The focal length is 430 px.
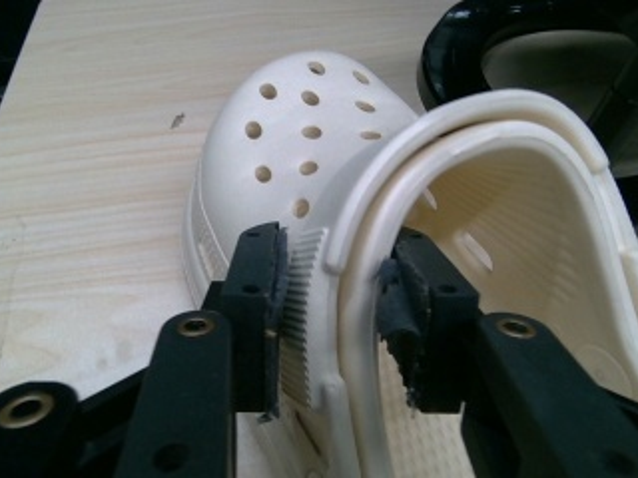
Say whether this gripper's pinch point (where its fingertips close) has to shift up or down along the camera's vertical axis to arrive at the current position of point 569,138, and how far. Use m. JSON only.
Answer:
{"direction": "up", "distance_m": 0.030}

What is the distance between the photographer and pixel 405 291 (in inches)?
3.32

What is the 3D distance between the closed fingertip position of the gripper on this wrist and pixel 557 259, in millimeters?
59

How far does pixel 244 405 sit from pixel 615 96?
160 millimetres

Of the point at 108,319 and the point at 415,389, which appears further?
the point at 108,319

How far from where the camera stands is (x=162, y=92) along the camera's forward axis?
0.280m

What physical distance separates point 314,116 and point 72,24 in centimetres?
29.1

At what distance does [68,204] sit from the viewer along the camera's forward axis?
0.215 m

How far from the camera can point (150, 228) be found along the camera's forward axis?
20.7cm

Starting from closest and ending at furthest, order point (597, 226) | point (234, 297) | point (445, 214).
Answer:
point (234, 297)
point (597, 226)
point (445, 214)

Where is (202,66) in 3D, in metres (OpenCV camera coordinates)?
(-0.083, -0.122, 0.301)

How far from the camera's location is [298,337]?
0.282 ft

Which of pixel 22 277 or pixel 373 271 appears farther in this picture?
pixel 22 277

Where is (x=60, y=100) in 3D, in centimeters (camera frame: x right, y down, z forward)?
(-16.8, -9.0, 27.1)

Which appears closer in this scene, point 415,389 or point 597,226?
point 415,389

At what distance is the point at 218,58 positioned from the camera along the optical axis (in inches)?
12.13

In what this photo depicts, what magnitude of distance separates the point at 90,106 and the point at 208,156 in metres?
0.158

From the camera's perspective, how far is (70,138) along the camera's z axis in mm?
247

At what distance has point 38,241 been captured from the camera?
199 millimetres

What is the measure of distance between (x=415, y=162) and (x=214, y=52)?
0.896ft

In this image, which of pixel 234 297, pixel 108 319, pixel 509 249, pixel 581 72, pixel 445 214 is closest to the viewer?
pixel 234 297

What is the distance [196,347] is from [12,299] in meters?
0.163

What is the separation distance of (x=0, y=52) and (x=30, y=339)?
1.351 meters

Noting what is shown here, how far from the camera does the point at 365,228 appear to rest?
0.286ft

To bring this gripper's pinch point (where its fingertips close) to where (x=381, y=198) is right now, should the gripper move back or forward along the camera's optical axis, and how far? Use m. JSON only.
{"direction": "back", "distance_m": 0.026}

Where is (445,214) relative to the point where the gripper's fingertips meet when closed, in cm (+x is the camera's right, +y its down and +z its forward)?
(4.1, -1.6, 4.2)

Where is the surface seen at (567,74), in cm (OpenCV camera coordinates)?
(17.2, -11.4, 30.9)
